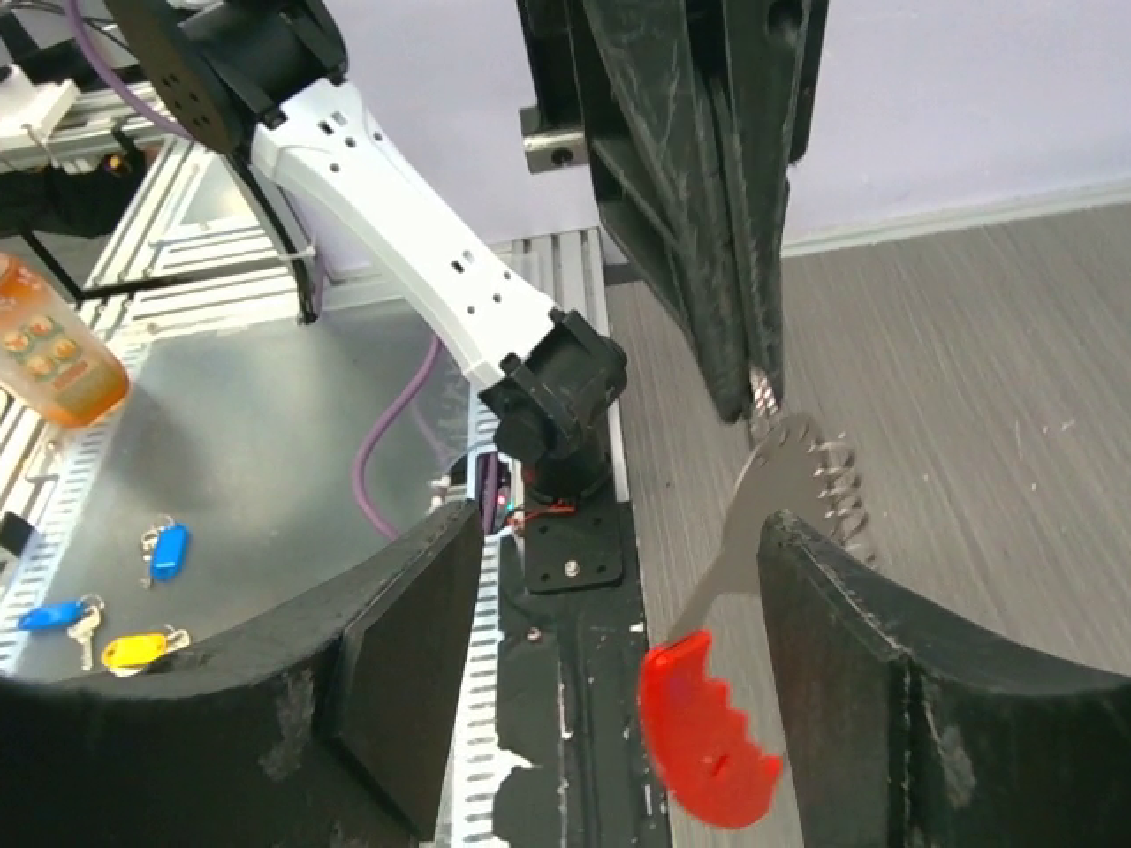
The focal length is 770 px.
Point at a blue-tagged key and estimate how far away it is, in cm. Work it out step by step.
Location: (165, 564)
Opposite edges: (162, 582), (174, 523)
Size in pixels = √((174 − 162)² + (582 − 523)²) = 60 px
Physical size ≈ 4.8 cm
Distance = focal length × physical size ÷ size in pixels = 770 × 4.8 ÷ 60 = 61.6 cm
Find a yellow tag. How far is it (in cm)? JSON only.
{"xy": [138, 649], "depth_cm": 54.2}
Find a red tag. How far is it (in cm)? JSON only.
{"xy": [695, 742], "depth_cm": 19.3}
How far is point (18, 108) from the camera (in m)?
1.07
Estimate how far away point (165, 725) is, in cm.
4.9
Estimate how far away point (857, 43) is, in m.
0.67
